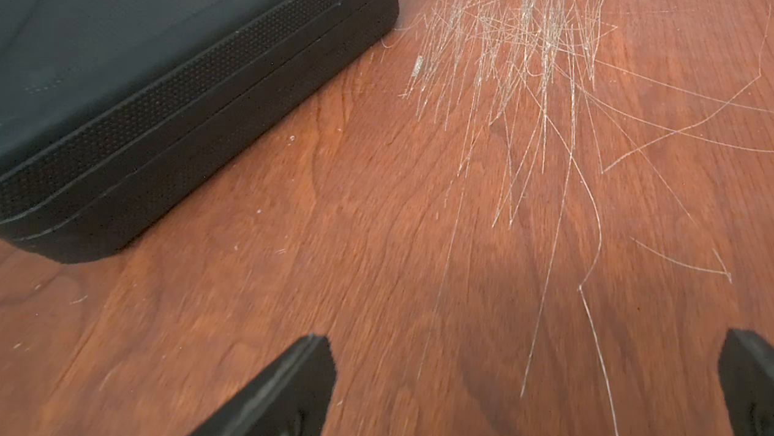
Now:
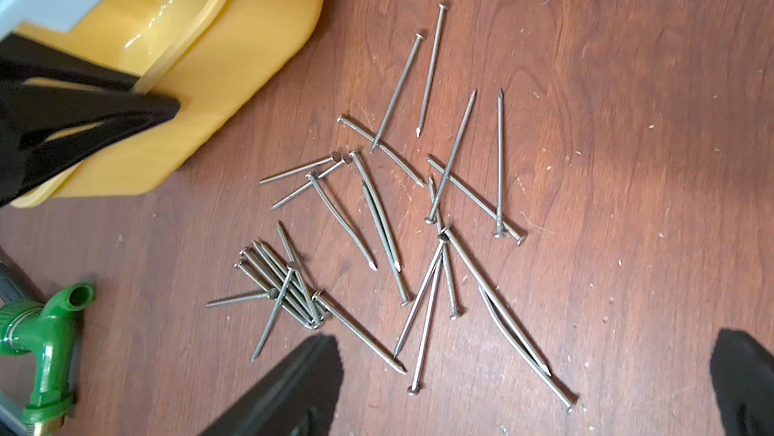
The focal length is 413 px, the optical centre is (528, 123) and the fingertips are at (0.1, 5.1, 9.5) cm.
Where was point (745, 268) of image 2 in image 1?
out of view
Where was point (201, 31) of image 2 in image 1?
out of view
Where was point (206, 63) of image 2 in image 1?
out of view
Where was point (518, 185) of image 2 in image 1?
out of view
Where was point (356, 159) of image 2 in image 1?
out of view
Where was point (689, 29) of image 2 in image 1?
[267, 342]
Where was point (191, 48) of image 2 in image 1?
out of view
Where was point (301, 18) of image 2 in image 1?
out of view
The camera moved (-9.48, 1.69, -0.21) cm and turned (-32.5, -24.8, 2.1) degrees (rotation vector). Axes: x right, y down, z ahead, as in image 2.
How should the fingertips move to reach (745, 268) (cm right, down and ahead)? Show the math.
In image 1: out of view, so can't triangulate
Depth by eye ~ 18.0 cm
Right of the camera ~ 9.5 cm
Down from the camera ~ 5.9 cm
Offset = (right, down, depth) - fingertips = (9.5, 5.9, 18.0) - (0.1, 5.1, 9.5) = (9.4, 0.8, 8.5) cm
Is that point where the fingertips would close? no
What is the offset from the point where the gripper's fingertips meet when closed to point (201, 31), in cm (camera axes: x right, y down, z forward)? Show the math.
In image 1: out of view, so can't triangulate
Depth by eye ~ 21.5 cm
Right of the camera ~ -17.0 cm
Down from the camera ~ -4.5 cm
Offset = (right, down, depth) - fingertips = (-17.0, -4.5, 21.5) - (0.1, 5.1, 9.5) = (-17.1, -9.6, 12.0) cm
Is that point where the fingertips would close? no
